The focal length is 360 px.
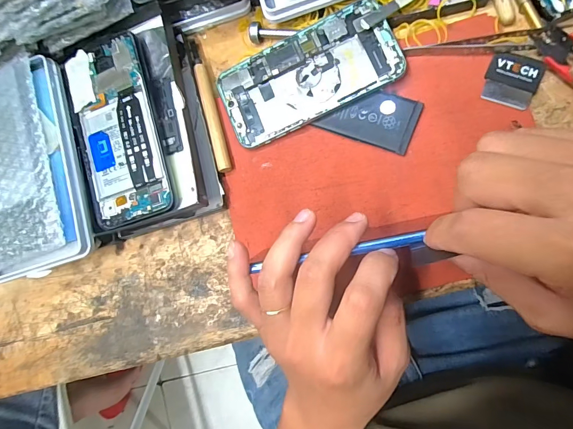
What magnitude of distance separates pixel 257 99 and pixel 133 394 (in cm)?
102.3

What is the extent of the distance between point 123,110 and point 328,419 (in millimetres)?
282

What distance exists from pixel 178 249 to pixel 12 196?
137 mm

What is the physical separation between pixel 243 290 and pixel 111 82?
216 mm

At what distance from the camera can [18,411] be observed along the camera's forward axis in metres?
0.59

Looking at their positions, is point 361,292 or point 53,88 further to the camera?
point 53,88

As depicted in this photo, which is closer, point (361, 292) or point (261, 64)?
point (361, 292)

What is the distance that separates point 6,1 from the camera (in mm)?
260

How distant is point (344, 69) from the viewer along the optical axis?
298mm

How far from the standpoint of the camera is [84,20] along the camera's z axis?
0.30 m

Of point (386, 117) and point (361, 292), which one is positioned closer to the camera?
point (361, 292)

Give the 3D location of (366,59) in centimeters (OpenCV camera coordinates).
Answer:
(6.6, -12.7, 29.3)

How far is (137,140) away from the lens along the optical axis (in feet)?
0.98

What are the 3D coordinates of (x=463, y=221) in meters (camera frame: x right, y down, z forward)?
(0.080, 0.003, 0.161)

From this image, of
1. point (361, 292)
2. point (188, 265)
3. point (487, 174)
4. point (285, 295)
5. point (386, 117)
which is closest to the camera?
point (487, 174)

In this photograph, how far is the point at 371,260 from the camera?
0.644 feet

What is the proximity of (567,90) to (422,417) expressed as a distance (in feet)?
0.96

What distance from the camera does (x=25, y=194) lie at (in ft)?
0.96

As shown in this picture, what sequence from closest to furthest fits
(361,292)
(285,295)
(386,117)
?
1. (361,292)
2. (285,295)
3. (386,117)

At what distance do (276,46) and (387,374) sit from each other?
267 mm

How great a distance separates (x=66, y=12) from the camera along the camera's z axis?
0.27 metres

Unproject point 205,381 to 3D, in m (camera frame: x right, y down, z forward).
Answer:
(-0.225, 0.467, 1.010)

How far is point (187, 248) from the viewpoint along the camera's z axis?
12.73 inches
